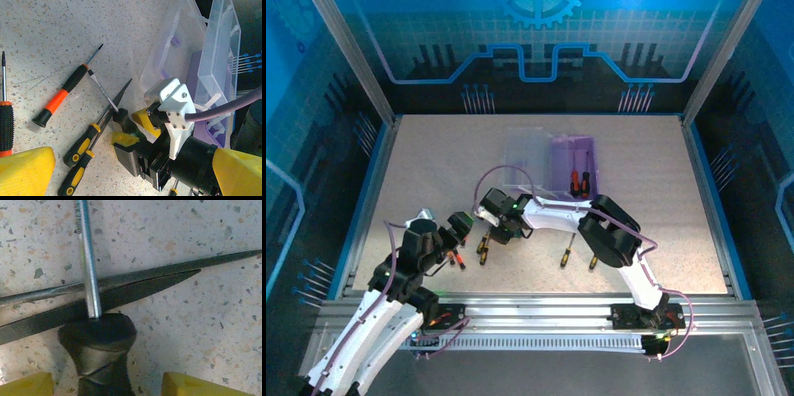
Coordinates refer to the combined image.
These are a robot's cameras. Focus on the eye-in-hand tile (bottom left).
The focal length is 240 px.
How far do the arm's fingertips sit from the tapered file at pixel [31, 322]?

Around 3.8 cm

